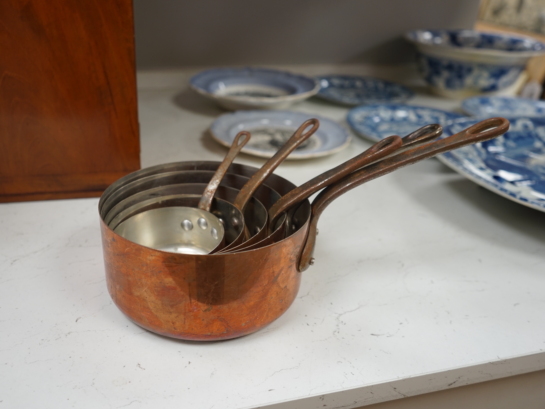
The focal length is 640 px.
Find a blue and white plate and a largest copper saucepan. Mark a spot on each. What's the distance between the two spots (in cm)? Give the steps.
Blue and white plate: pixel (279, 132), depth: about 89.8 cm
Largest copper saucepan: pixel (237, 274), depth: about 47.5 cm
Gap in the image plane: about 16.4 cm
Depth gap = 89.8 - 47.5 = 42.3 cm
Distance = sqrt(gap in the image plane^2 + depth gap^2) = sqrt(16.4^2 + 42.3^2) = 45.4 cm
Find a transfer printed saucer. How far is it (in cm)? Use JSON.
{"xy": [395, 119], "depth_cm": 97.3}
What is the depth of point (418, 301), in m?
0.587
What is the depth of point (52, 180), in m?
0.688
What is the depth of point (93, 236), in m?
0.646
